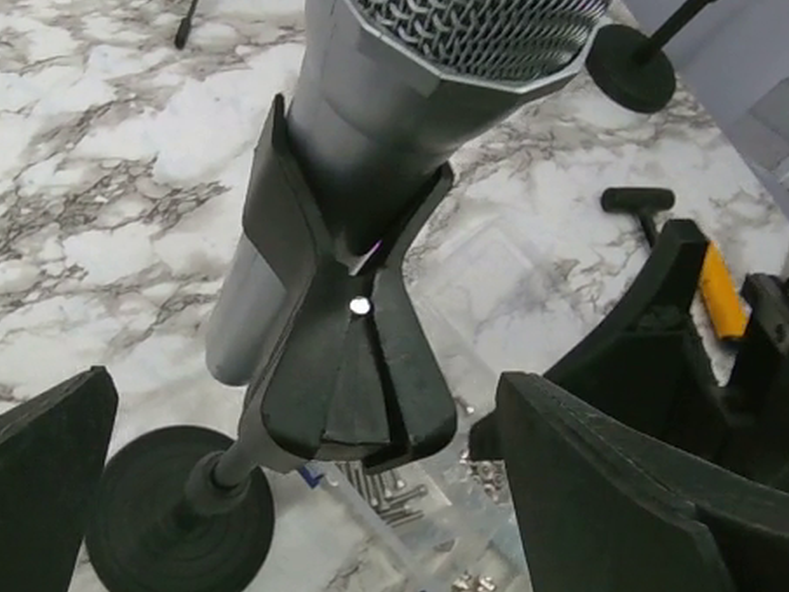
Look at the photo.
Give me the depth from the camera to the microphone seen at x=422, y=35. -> roughly 107 mm
